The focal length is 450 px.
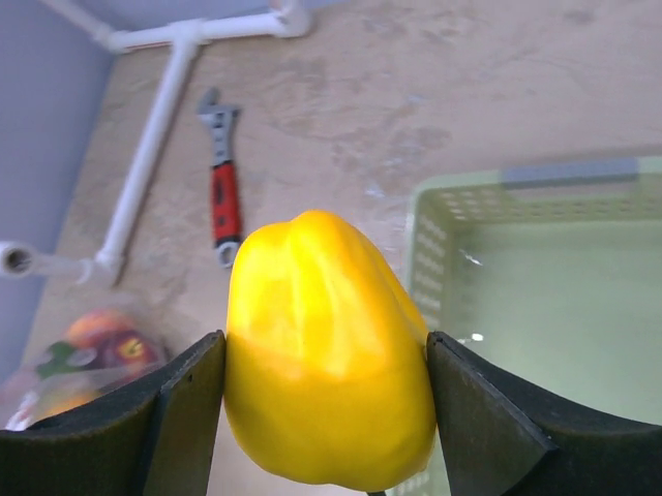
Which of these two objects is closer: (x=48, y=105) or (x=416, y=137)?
(x=416, y=137)

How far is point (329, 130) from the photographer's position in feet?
1.640

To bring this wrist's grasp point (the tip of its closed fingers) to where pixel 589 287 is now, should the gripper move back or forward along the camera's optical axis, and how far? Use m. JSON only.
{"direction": "forward", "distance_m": 0.191}

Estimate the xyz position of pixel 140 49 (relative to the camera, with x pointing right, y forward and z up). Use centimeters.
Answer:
(-30.6, 72.1, 31.9)

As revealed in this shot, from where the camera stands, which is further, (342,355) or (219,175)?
(219,175)

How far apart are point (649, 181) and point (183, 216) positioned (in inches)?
19.45

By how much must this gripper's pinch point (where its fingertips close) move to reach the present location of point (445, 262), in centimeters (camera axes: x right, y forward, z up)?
(9.8, 23.5, 1.5)

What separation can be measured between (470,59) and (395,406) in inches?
15.97

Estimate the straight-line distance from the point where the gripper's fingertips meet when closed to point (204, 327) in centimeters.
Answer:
40.5

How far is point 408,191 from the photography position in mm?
436

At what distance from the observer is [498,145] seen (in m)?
0.404

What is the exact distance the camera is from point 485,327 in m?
0.369

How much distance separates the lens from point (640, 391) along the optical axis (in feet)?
1.011

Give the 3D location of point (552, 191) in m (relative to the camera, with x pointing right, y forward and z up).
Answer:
(0.169, 0.340, 0.043)

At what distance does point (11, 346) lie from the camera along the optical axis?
0.691 meters

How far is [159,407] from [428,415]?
7.1 centimetres

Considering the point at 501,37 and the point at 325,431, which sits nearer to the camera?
the point at 325,431

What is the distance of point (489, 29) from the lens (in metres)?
0.436

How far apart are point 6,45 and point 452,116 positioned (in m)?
0.643

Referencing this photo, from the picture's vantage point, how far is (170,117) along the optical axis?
24.82 inches

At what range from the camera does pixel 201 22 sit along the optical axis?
0.624m

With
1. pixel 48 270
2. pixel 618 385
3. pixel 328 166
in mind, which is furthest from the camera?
pixel 48 270

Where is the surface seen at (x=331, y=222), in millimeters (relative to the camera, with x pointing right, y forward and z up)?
(0, 151, 8)

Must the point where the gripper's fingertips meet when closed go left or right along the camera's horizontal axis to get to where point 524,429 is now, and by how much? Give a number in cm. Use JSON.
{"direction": "right", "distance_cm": 2.7}

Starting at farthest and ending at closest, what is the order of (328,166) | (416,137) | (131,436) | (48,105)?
(48,105) → (328,166) → (416,137) → (131,436)

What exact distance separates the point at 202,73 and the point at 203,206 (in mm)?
204

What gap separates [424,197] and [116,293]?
18.17 inches
